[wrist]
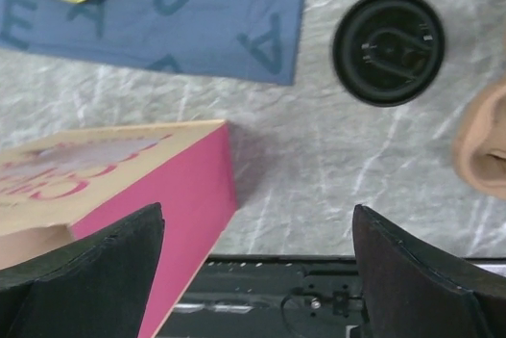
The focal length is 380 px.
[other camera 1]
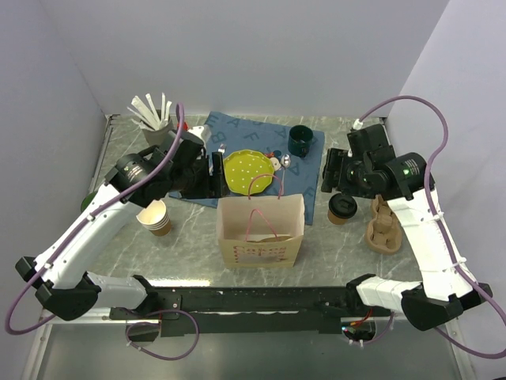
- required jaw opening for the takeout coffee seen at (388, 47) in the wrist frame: 8 centimetres
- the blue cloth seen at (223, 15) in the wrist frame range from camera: 39 centimetres
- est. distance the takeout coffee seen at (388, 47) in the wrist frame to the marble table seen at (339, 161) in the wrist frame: 16 centimetres
